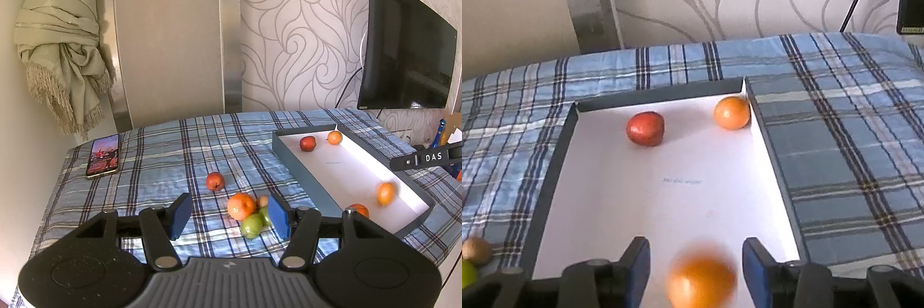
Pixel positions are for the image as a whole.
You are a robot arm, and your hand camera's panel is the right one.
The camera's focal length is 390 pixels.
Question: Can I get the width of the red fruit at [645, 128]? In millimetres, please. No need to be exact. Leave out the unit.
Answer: 36

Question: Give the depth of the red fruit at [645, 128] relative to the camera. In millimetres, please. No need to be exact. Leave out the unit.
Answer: 349

